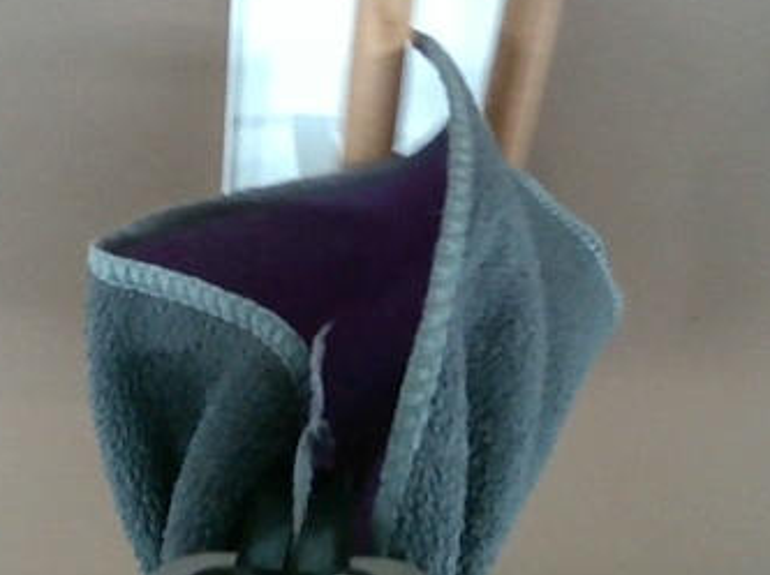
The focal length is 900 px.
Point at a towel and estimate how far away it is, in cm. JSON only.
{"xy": [391, 322], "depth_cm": 23.9}
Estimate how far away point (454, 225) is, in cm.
22.1
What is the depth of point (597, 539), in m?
0.480
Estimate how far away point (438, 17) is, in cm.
33.1
